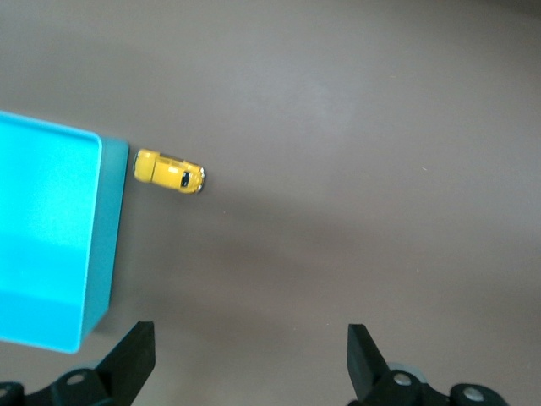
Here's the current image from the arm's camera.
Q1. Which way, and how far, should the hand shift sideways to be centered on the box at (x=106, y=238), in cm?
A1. Just about 24.0 cm left.

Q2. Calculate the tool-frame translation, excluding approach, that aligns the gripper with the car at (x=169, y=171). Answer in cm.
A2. The gripper should go 14.0 cm left and 8.6 cm up.

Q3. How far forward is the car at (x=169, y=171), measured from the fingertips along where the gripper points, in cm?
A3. Roughly 31.6 cm ahead of the tips.

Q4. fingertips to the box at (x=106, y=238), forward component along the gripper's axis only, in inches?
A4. About 12.8 in.

